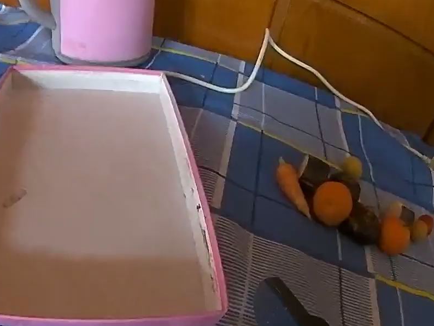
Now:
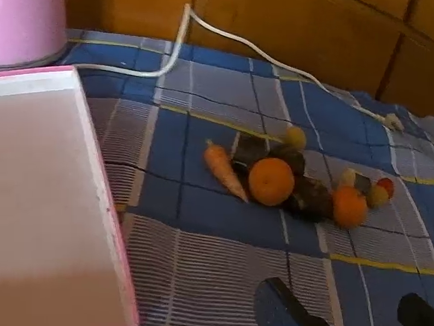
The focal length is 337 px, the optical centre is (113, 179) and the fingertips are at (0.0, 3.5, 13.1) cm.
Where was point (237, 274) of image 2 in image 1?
[299, 280]
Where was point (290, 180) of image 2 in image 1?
[348, 204]
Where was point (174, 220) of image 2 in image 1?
[249, 225]
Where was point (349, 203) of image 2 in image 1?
[394, 232]
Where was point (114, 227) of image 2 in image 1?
[205, 223]
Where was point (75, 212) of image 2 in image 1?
[161, 207]
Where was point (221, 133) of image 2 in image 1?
[290, 154]
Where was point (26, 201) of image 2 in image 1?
[118, 190]
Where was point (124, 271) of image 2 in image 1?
[213, 262]
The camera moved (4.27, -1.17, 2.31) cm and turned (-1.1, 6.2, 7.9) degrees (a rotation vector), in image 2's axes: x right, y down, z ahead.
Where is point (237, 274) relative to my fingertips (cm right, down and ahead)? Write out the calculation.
In image 1: (299, 280)
Lens distortion: too large to triangulate
Depth by eye ≈ 22.2 cm
Right of the camera ≈ 8.9 cm
Down from the camera ≈ 6.8 cm
From the fingertips = (right, down, depth) − fingertips = (8.9, 6.8, 22.2) − (0.0, 3.5, 13.1) = (8.9, 3.3, 9.1) cm
If I closed now, would that point be between the fingertips? no
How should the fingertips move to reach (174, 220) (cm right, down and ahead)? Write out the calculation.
In image 1: (249, 225)
Lens distortion: too large to triangulate
Depth by eye ≈ 25.6 cm
Right of the camera = (x − centre x) × depth ÷ focal length = (174 − 113) × 25.6 ÷ 337 = 4.6 cm
Down from the camera = (y − centre y) × depth ÷ focal length = (220 − 179) × 25.6 ÷ 337 = 3.1 cm
From the fingertips = (right, down, depth) − fingertips = (4.6, 3.1, 25.6) − (0.0, 3.5, 13.1) = (4.6, -0.4, 12.5) cm
If I closed now, would that point be between the fingertips? no
